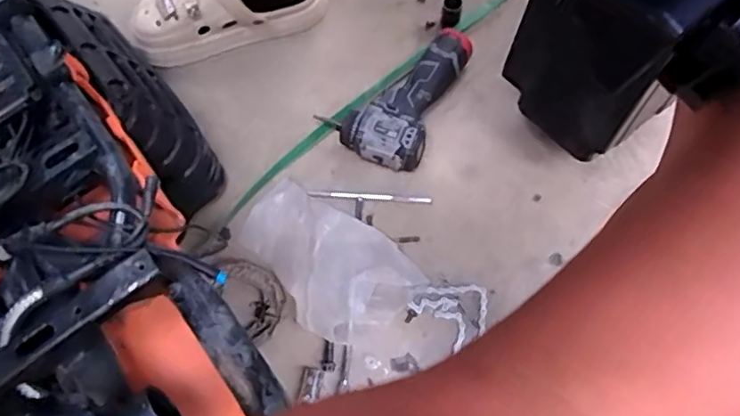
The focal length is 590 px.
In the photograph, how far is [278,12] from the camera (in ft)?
2.701

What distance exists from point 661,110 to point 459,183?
10.14 inches

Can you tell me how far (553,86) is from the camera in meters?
0.651

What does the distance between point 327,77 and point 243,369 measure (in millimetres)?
518

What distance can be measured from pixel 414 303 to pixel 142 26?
523 mm

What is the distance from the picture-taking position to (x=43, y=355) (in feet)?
1.332

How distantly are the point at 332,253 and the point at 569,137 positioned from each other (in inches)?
12.10

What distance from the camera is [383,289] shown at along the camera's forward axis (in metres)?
0.684

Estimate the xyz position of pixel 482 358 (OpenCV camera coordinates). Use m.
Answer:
(0.022, 0.029, 0.111)

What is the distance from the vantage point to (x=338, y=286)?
68.8 centimetres

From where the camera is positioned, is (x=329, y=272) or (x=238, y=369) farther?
(x=329, y=272)

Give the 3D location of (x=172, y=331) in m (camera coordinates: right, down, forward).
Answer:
(-0.165, 0.104, 0.497)

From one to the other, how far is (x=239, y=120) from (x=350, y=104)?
0.501 ft

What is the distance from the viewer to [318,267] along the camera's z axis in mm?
696

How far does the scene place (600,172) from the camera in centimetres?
74.3

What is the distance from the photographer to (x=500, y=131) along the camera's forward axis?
2.576 feet

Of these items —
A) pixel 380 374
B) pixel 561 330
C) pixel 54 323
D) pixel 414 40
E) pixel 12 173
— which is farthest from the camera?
pixel 414 40

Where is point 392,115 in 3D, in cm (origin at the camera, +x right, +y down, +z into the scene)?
(2.9, -11.6, 74.8)

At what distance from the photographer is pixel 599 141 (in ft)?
2.129

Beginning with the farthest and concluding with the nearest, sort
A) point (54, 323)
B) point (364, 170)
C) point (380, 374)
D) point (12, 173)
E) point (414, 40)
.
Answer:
point (414, 40) > point (364, 170) > point (380, 374) > point (12, 173) > point (54, 323)

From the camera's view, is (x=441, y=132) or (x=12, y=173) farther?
(x=441, y=132)

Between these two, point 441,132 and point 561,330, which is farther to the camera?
point 441,132

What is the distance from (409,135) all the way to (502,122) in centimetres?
14.8
